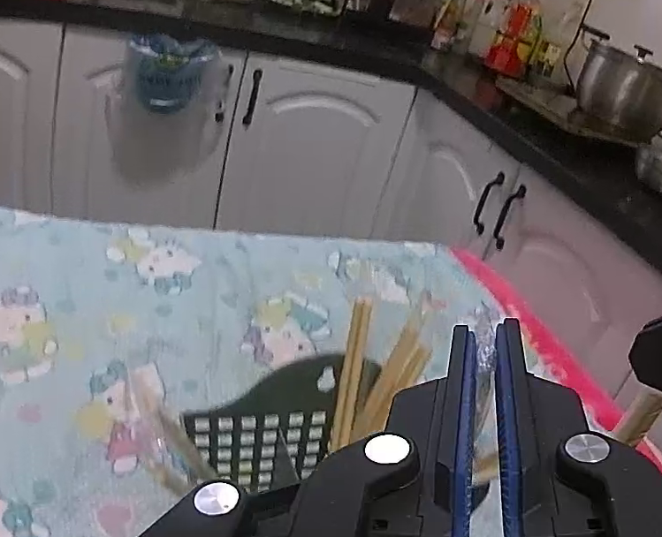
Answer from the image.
What's the depth to the steel pot @ 633,86 (cm)?
Answer: 89.5cm.
How far is the dark green utensil basket @ 266,431 from where the picture was taken (cm)?
Answer: 32.5cm.
Could you figure out which of pixel 622,323 and the Hello Kitty cloth @ 36,360 is farther away?
Answer: Pixel 622,323.
